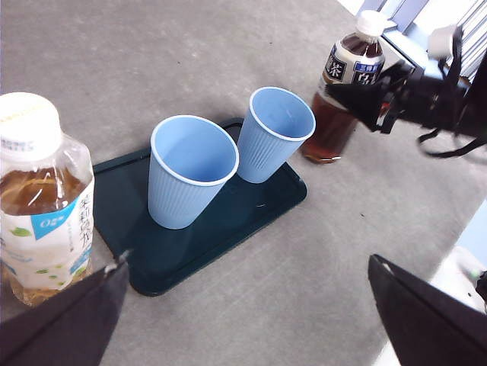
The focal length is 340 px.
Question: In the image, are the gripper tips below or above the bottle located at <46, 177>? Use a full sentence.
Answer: The gripper tips appear below the bottle located at <46, 177> in the image.

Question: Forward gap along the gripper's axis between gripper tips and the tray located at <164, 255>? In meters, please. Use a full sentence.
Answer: Looking down the gripper's axis, the fingertips are behind the tray located at <164, 255> by 0.211 meters.

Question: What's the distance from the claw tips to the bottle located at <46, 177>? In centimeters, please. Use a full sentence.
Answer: The bottle located at <46, 177> sits 12.1 centimeters from the gripper's fingertips.

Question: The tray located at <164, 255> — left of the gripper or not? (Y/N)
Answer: Y

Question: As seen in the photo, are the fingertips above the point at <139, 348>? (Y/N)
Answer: Y.

